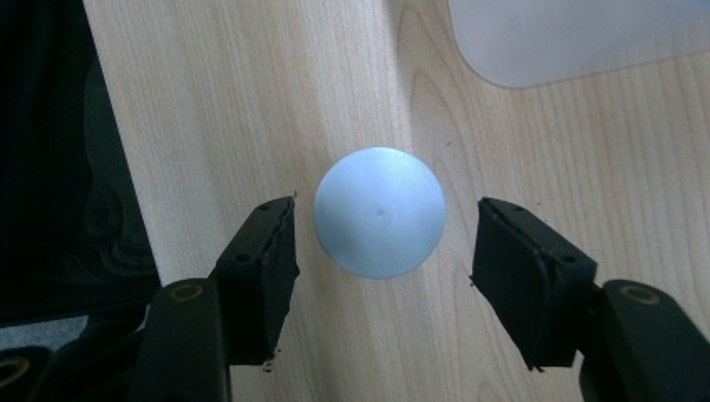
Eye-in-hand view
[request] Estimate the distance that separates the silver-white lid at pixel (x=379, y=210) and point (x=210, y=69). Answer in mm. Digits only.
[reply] 103
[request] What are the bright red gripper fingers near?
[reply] The fingers are black, not red; they're near a round, pale object.
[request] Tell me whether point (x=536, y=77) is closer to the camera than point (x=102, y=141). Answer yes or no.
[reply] yes
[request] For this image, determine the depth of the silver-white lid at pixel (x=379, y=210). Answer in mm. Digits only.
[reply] 108
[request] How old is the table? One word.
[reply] Unknown
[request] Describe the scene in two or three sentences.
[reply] A round, pale silvery-white object sits on a light wood-grain surface between two black gripper fingers. Part of a translucent, round-cornered plastic item is visible at the top right. The left edge shows a dark area beyond the edge of the surface.
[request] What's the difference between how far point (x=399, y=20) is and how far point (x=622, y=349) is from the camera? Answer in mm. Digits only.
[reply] 101
